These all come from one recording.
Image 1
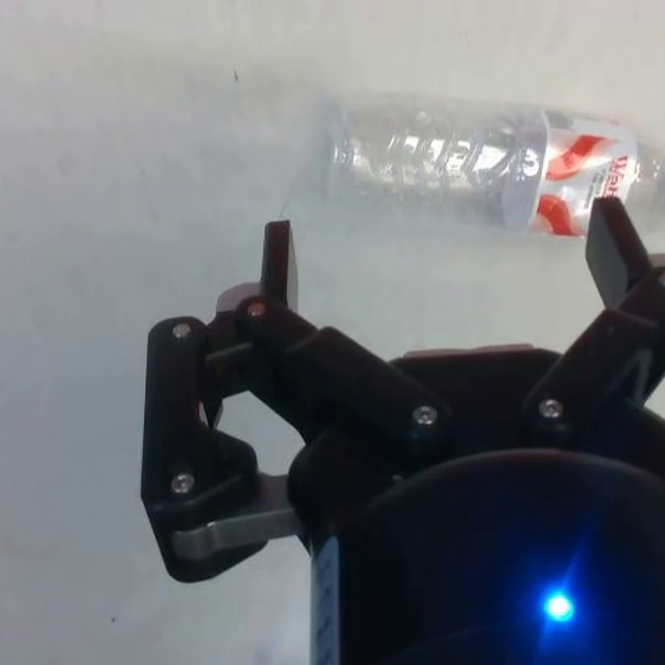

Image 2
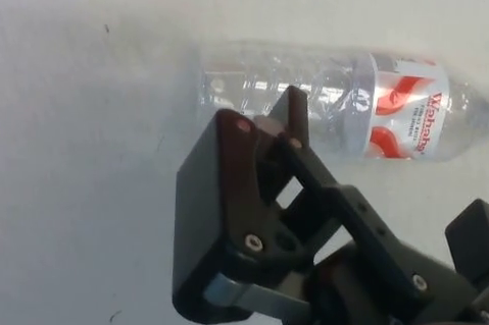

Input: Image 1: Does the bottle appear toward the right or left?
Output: right
